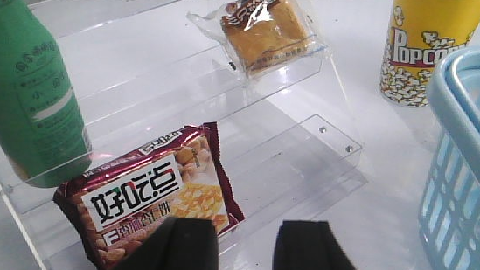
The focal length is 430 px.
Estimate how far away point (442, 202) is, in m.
0.38
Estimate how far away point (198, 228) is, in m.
0.11
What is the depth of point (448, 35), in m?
0.51
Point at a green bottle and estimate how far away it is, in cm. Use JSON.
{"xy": [19, 86], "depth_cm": 29.4}
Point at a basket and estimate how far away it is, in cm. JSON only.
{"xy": [474, 204], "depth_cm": 32.8}
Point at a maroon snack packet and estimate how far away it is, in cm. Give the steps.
Position in the image: (173, 176)
Edge pixels: (71, 222), (225, 173)
Size in the image = sqrt((225 - 71)**2 + (222 - 173)**2) = 162 px
Real size ~ 14.1 cm
Depth = focal length * real size / size in the image = 430 * 14.1 / 162 = 37.4 cm
